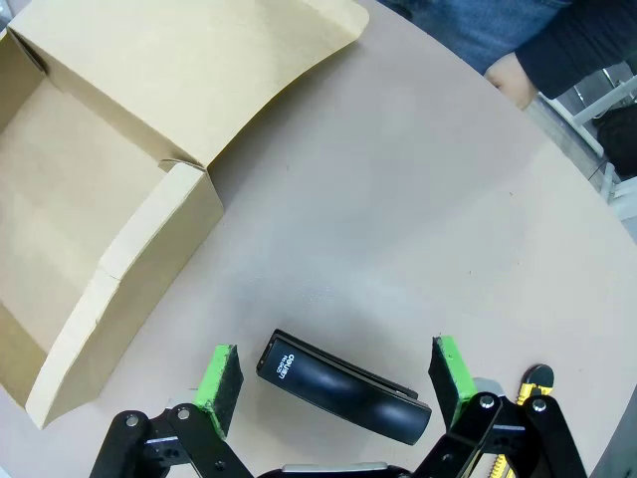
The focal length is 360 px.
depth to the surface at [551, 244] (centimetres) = 28.9
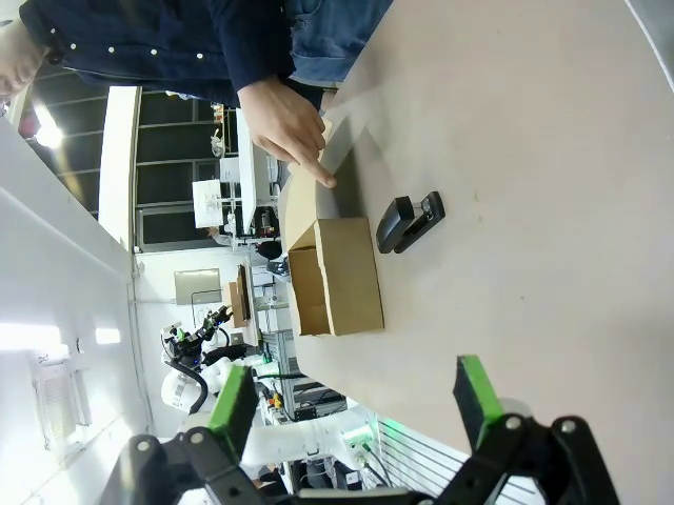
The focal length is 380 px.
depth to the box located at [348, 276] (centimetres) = 57.7
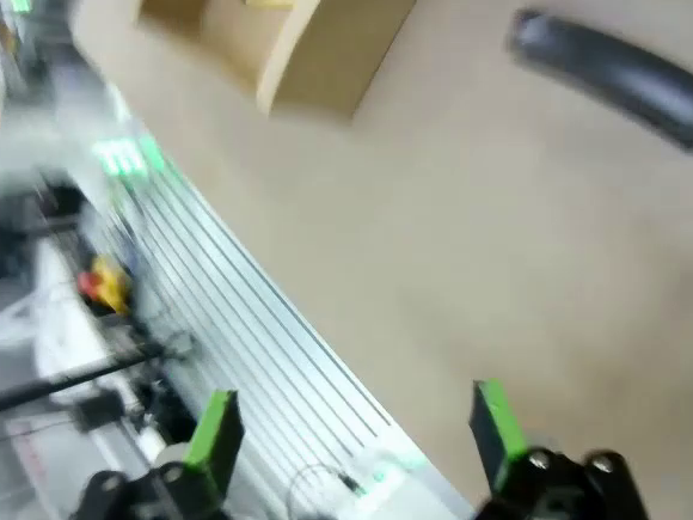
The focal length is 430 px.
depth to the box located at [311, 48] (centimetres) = 23.0
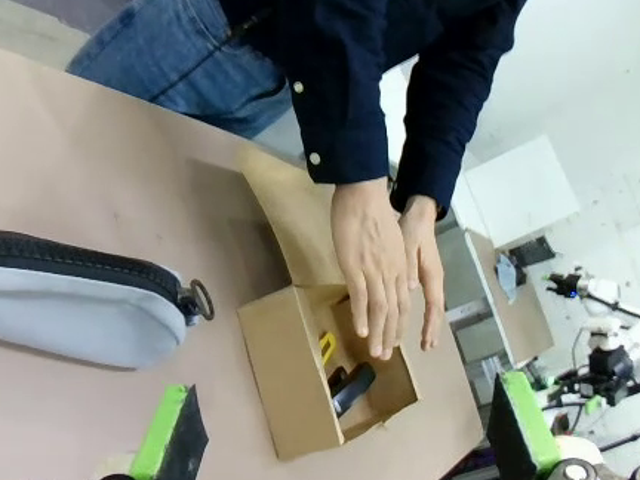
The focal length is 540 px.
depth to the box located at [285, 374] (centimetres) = 58.1
